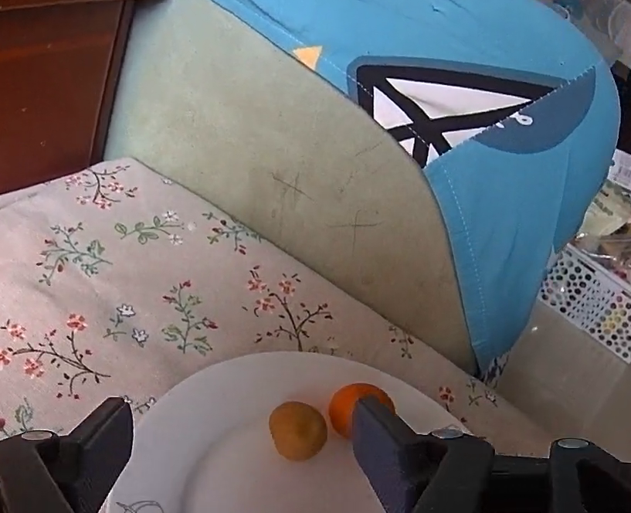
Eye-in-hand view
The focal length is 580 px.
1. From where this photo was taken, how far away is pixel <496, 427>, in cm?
33.1 cm from the camera.
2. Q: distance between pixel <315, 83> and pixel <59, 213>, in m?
About 0.179 m, straight-line.
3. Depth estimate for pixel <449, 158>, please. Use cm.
Roughly 31.4 cm from the viewpoint.
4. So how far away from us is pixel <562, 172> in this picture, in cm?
It's roughly 29.2 cm from the lens.
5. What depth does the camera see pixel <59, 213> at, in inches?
Looks like 13.3 in.
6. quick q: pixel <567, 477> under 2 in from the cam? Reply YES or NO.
NO
